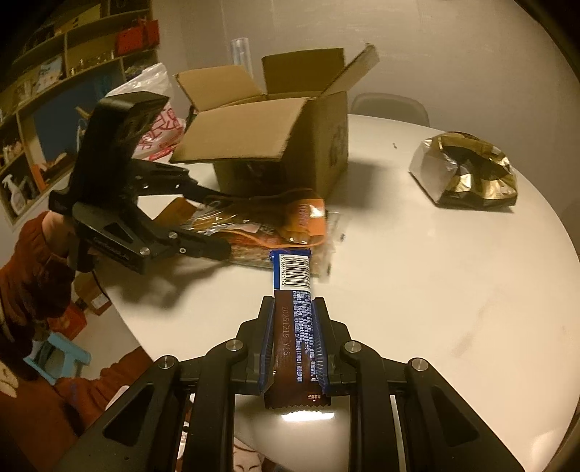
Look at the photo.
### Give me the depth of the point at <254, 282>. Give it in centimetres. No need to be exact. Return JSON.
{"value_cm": 17}

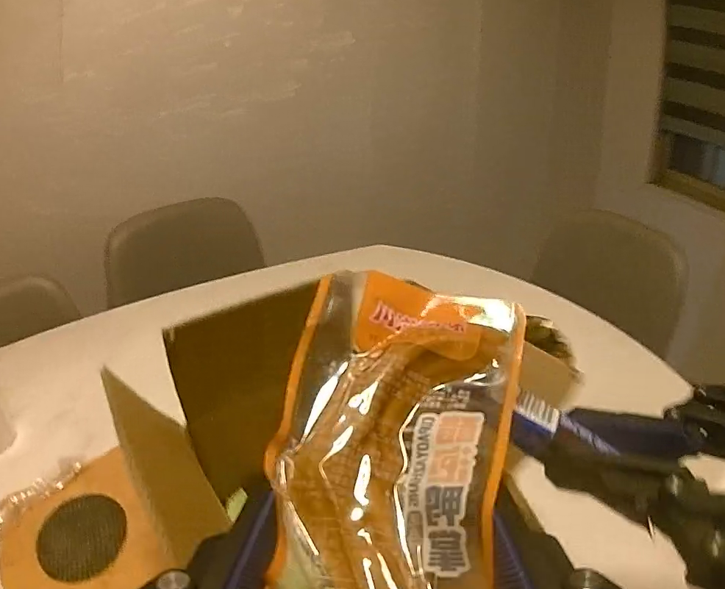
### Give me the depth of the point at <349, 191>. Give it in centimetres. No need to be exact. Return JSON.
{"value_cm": 131}

